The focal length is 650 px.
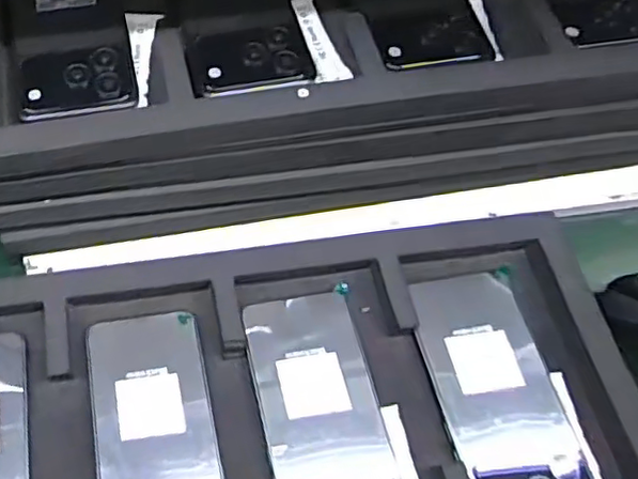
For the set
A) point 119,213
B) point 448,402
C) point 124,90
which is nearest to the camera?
point 124,90

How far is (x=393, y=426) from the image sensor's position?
45.0 centimetres

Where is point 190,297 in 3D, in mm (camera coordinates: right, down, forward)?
(-88, 40, 447)

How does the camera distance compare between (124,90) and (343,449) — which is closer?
(124,90)

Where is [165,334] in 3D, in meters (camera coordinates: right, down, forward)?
(-0.103, 0.064, 0.435)

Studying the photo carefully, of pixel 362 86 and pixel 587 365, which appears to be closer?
pixel 362 86

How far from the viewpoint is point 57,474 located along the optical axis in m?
0.39

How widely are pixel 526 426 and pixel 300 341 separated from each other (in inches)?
5.54

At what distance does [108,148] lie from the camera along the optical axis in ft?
1.21

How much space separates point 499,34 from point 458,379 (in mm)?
221

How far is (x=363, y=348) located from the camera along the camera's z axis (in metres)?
0.46

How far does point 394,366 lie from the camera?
18.35 inches

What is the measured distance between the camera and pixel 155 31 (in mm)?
409

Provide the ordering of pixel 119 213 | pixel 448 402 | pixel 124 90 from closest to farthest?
1. pixel 124 90
2. pixel 119 213
3. pixel 448 402

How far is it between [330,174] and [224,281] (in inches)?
3.98

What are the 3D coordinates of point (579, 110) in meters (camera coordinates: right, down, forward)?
(0.149, -0.080, 0.439)

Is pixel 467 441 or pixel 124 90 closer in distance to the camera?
pixel 124 90

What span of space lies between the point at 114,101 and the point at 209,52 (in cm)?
6.9

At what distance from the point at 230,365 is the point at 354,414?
0.08 metres

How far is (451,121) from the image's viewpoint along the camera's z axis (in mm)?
432

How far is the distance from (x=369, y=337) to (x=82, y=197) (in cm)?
21.3

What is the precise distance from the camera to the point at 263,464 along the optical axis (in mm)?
419

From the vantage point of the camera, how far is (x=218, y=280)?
0.45 metres
